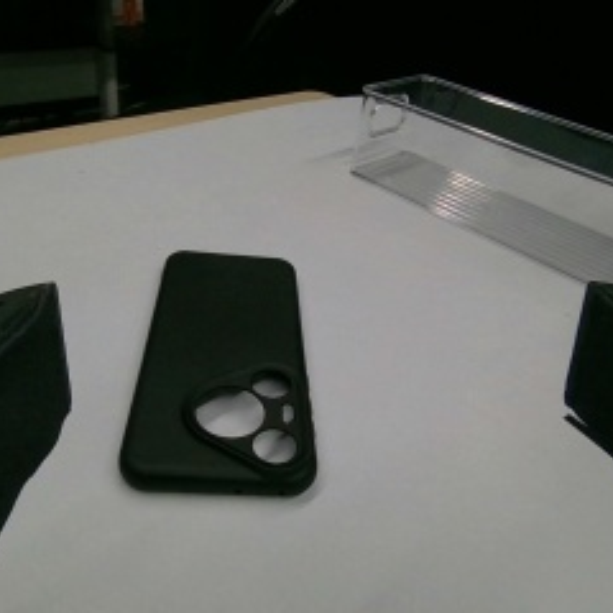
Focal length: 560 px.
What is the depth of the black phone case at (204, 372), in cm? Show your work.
Real size ≈ 7.4 cm
Edges: (142, 370), (305, 377)
Apparent size = √((305 − 142)² + (377 − 370)²) = 163 px
Distance from the camera = focal length × real size ÷ apparent size = 560 × 7.4 ÷ 163 = 25.4 cm
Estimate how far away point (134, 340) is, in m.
0.281
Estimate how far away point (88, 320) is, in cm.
29.0
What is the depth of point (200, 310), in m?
0.292
